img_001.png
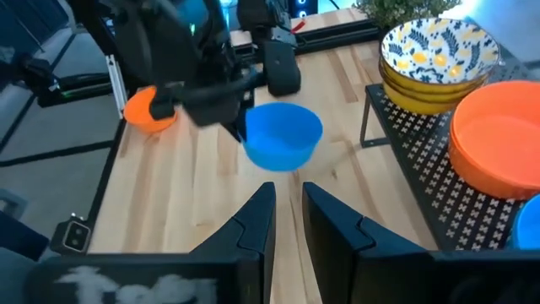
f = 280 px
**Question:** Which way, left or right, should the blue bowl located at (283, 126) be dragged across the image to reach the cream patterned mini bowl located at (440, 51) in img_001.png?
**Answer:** right

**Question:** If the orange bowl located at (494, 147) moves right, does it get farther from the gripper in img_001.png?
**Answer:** yep

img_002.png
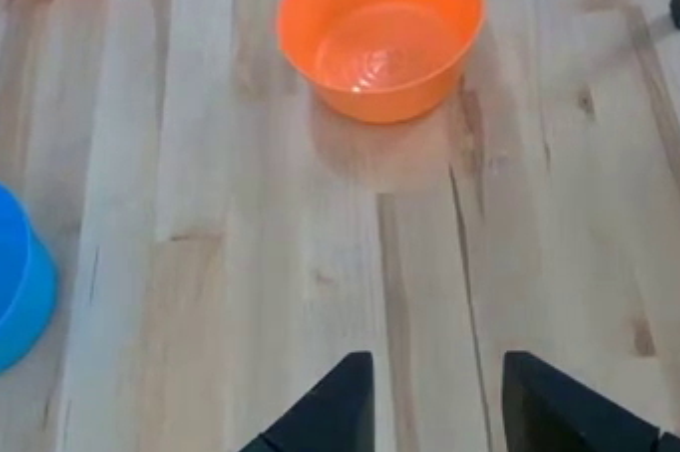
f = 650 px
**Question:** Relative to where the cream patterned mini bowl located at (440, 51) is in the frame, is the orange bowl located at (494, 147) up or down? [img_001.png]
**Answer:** down

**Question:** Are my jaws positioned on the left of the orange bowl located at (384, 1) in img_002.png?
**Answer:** nope

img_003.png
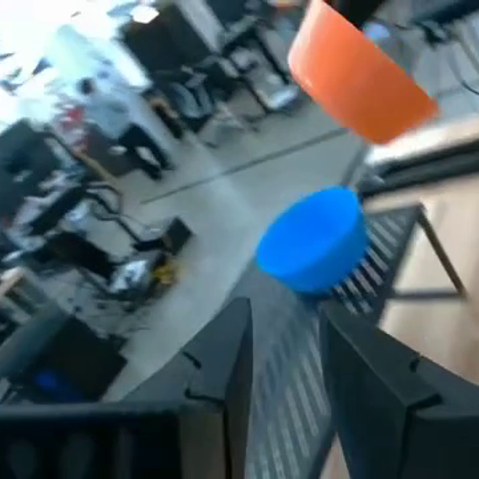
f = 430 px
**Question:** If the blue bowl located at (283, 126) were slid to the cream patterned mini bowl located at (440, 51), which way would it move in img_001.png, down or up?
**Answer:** up

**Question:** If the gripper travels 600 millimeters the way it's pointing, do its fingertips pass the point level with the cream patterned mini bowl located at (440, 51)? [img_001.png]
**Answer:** yep

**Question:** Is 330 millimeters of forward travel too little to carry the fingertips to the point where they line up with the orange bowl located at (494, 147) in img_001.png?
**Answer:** nope

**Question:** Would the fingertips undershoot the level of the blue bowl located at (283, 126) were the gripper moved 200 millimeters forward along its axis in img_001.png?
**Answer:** yep

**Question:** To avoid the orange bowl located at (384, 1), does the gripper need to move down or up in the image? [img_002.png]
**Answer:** down

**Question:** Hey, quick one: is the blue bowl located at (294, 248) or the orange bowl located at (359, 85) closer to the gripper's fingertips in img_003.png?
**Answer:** orange bowl

